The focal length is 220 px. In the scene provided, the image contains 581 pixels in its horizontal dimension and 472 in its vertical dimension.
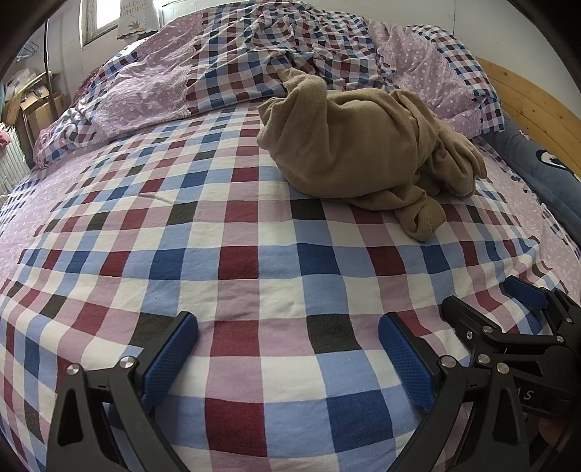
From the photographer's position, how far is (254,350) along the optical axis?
0.096m

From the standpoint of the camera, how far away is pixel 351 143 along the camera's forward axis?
13.3 centimetres

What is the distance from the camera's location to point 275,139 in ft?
0.452

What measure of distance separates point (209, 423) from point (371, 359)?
0.081 meters

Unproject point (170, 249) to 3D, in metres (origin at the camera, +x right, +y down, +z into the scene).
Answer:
(-0.079, -0.002, 0.139)

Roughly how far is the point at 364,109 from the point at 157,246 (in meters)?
0.176

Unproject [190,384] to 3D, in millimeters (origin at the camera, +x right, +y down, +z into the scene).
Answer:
(-43, 60, 82)

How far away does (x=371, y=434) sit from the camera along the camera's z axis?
0.217 ft

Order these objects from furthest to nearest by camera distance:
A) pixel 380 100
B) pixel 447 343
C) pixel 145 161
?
pixel 145 161 → pixel 380 100 → pixel 447 343

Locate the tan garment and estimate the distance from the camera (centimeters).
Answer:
(363, 156), 13.7 centimeters

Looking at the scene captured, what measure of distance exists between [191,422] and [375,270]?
134mm

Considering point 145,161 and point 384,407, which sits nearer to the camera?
point 384,407

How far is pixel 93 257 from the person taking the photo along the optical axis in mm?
132

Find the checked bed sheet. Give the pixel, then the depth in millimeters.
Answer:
(236, 261), 134 millimeters

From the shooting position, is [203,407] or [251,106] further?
[251,106]

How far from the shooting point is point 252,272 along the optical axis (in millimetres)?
129

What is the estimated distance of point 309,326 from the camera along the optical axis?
4.24 inches

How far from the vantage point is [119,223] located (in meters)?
0.157

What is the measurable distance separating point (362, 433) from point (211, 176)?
0.723ft
